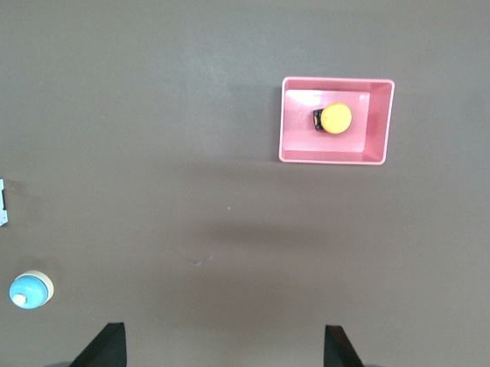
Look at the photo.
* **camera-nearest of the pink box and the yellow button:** the yellow button
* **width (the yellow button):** 0.039 metres
